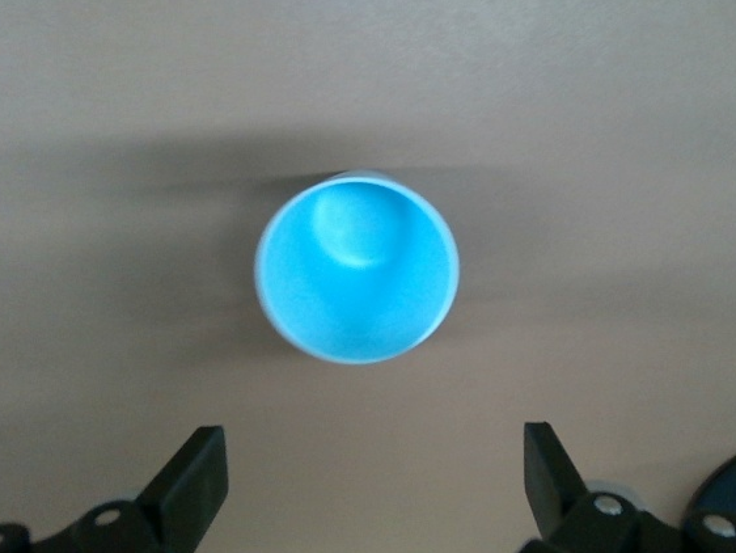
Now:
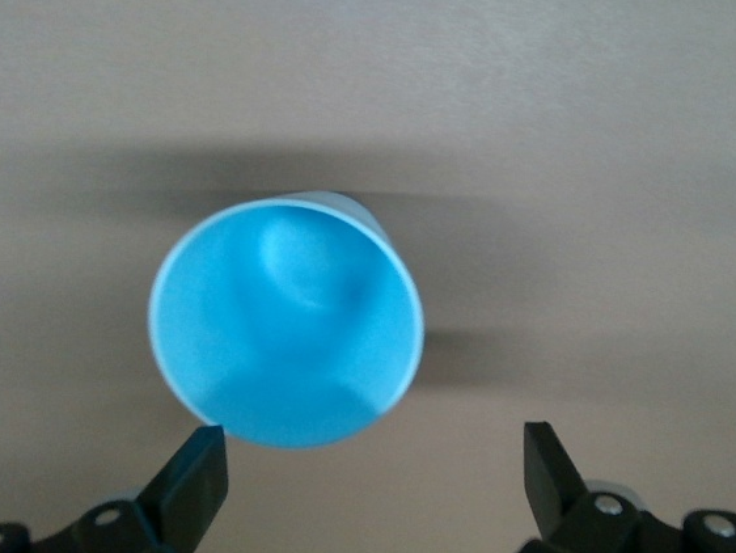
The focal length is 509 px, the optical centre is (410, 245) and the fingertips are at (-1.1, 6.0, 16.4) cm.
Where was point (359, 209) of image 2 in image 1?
[393, 179]
